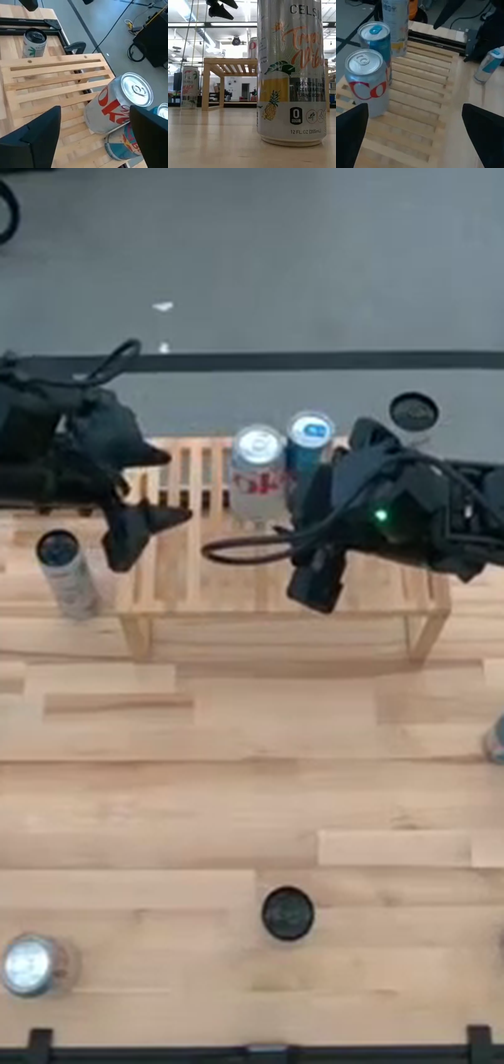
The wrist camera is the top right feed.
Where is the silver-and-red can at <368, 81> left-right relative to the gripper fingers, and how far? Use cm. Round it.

From here, 6 cm left.

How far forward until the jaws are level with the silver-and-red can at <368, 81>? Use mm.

Estimated 100 mm.

